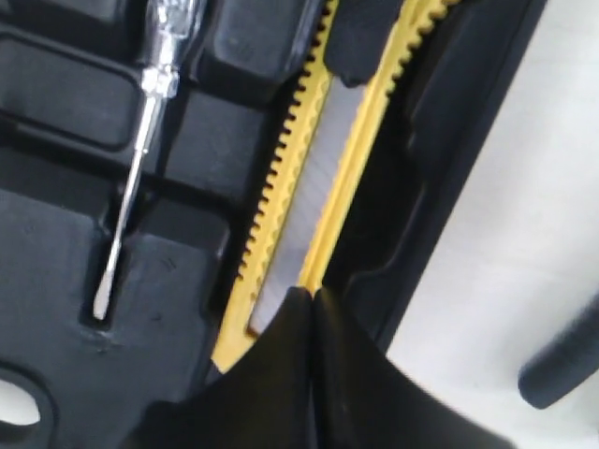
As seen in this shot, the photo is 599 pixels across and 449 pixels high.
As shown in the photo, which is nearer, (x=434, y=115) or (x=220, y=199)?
(x=434, y=115)

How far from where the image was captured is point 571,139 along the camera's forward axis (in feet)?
0.462

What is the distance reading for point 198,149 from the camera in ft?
0.441

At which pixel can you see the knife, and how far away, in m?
(318,159), 0.129 m

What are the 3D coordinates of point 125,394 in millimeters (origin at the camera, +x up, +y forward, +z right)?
(-57, 141, -52)

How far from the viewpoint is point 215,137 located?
13.3 centimetres

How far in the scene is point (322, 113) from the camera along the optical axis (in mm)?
125

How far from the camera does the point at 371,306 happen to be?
13.0 centimetres

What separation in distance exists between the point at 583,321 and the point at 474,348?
3.6 cm

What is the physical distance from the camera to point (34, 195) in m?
0.124

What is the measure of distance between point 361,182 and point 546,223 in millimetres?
64

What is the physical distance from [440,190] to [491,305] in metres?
0.061

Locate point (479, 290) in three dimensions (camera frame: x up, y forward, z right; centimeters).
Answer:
(-2.8, 15.6, 6.1)

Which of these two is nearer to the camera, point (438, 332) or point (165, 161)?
point (165, 161)

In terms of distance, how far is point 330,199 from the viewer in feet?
0.396

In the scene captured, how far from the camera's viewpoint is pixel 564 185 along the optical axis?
0.475 feet

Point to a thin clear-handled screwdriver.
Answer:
[140, 159]

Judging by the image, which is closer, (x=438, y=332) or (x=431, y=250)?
(x=431, y=250)

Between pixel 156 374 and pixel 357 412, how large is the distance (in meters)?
0.094
